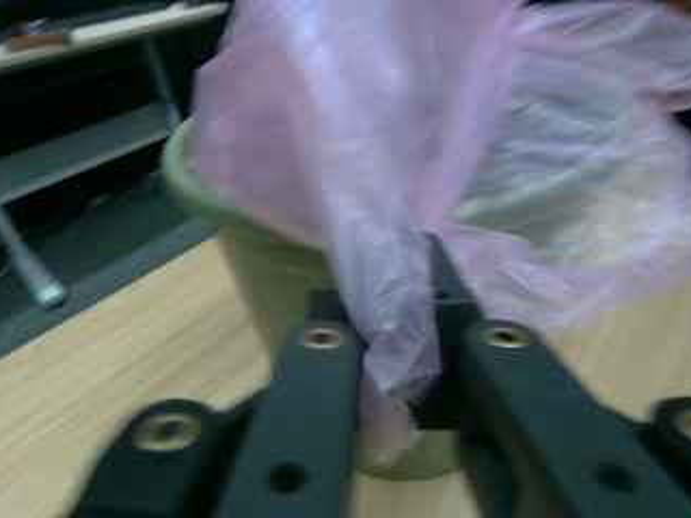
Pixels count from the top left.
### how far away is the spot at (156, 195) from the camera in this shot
Measured from the camera, the spot at (156, 195) is 2.13 meters away.

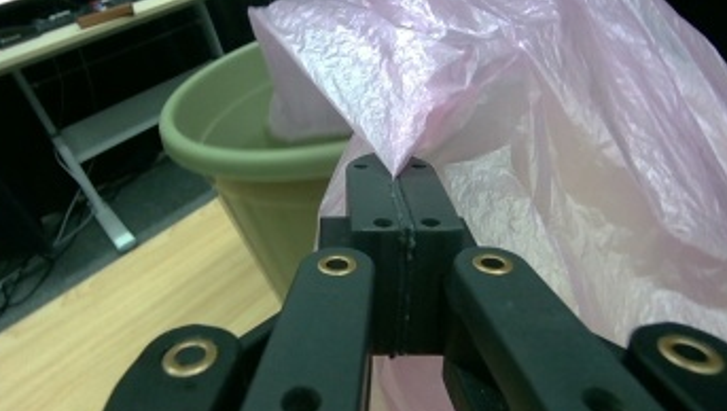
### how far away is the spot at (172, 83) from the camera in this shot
Measured from the camera, the spot at (172, 83) is 1.99 meters away.

